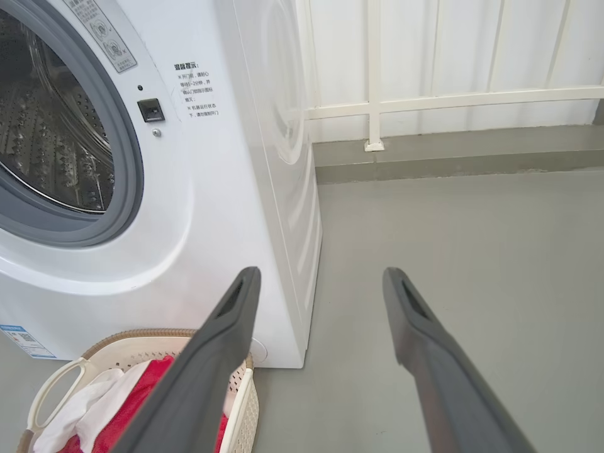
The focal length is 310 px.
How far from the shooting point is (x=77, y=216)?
50.2 cm

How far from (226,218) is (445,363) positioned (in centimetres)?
33.2

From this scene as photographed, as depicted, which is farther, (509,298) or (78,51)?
(509,298)

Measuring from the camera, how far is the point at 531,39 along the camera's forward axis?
105.6cm

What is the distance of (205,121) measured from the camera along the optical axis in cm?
31.0

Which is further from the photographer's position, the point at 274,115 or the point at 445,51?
the point at 445,51

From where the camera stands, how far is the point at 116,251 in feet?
1.480

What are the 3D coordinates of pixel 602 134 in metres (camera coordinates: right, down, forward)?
(1.127, -0.348, 1.118)

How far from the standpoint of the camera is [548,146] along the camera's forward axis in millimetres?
1079

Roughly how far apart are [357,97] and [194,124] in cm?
104.0

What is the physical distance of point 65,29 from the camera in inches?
11.79

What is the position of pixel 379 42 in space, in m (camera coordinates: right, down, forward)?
(0.260, -0.617, 1.077)

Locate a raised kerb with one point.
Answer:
(507, 154)

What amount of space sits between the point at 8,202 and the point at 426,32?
4.061 ft

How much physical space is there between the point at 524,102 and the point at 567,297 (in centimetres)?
83.7

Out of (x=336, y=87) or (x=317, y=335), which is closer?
(x=317, y=335)

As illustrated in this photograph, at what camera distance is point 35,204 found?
1.634 feet

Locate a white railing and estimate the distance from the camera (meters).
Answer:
[507, 97], 1.123 meters

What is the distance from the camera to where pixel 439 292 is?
26.71 inches
